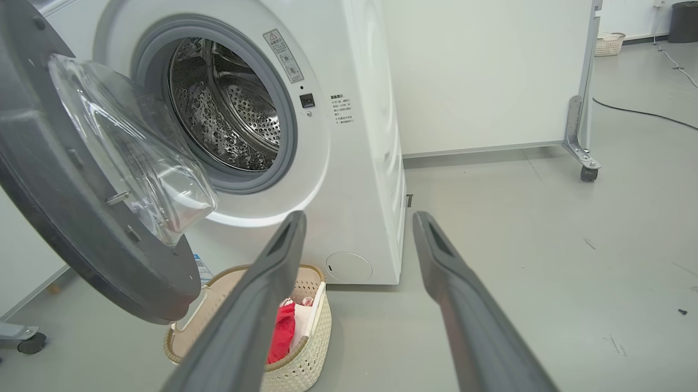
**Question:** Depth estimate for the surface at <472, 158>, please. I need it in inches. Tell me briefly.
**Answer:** Around 46.1 inches.

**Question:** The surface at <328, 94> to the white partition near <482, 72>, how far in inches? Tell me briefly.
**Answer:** Close to 28.7 inches.

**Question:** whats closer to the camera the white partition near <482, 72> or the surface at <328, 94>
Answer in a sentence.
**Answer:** That would be the surface at <328, 94>.

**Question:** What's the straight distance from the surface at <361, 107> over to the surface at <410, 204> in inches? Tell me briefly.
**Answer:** approx 23.6 inches

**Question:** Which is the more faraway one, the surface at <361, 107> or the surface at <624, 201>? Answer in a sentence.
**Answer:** The surface at <624, 201> is farther.

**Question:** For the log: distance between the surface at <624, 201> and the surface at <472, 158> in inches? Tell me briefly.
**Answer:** Roughly 20.8 inches in a straight line.

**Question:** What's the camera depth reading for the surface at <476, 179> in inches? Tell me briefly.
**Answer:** Approximately 40.6 inches.

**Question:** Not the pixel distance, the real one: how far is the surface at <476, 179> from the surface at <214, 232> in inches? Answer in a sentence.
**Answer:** I'd say 36.0 inches.

